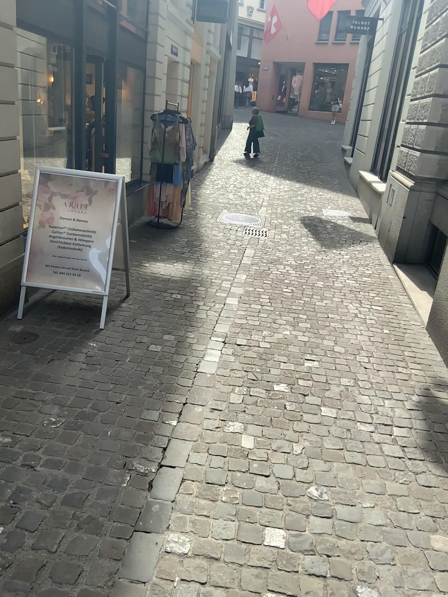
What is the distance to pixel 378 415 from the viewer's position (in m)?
2.92

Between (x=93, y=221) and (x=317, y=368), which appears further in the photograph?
(x=93, y=221)

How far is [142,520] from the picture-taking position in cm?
198

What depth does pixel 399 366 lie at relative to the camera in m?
3.62

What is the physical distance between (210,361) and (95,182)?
1641mm

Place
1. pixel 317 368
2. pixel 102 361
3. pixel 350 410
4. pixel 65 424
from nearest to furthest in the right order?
pixel 65 424 < pixel 350 410 < pixel 102 361 < pixel 317 368

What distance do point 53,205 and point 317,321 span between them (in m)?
2.33

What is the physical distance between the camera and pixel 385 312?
4734mm

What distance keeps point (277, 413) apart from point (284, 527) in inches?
34.2

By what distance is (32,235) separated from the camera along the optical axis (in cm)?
372

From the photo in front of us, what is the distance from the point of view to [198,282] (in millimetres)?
4836

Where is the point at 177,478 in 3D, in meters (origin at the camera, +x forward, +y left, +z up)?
(2.25, 0.21, -0.84)

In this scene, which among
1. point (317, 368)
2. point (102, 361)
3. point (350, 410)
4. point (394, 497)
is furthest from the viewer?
point (317, 368)

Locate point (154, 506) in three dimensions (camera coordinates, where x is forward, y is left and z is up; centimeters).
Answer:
(206, 29, -89)

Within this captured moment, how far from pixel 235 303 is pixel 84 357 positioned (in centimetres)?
159

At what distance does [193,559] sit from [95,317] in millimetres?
2338

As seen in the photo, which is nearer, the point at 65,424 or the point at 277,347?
the point at 65,424

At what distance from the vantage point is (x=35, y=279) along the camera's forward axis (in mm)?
3699

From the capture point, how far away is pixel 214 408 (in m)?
2.83

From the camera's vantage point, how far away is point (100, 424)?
2562 millimetres

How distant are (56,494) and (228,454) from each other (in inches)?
32.2

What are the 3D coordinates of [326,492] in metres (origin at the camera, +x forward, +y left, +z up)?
(2.24, -0.47, -0.91)

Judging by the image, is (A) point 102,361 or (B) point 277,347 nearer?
(A) point 102,361
